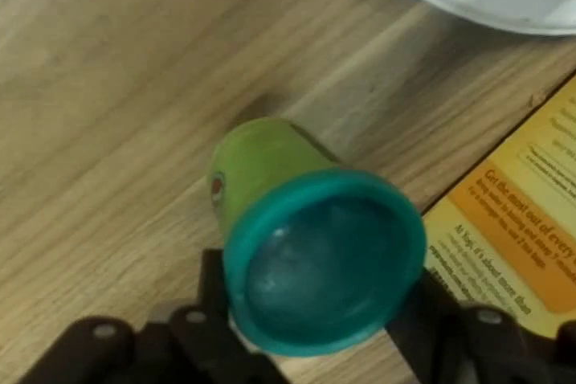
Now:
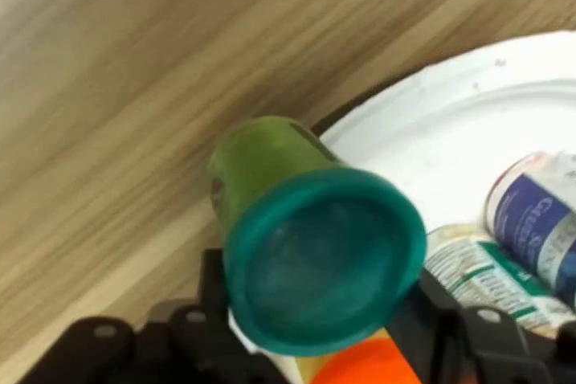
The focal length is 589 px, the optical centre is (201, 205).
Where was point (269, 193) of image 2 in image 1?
moved
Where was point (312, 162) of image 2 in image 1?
moved
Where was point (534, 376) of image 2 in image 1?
on the gripper
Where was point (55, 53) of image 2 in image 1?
out of view
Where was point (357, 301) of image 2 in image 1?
moved
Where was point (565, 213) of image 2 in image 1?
out of view
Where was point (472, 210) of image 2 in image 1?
out of view
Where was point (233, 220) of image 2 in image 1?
moved
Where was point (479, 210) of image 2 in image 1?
out of view
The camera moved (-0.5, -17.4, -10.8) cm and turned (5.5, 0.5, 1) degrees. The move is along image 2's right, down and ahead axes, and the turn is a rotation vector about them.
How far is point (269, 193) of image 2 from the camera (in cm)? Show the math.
Same point in image 1: it moved, so can't triangulate
Estimated depth ≈ 13.5 cm
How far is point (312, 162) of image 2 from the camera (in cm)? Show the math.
Same point in image 1: it moved, so can't triangulate
Estimated depth ≈ 14.4 cm
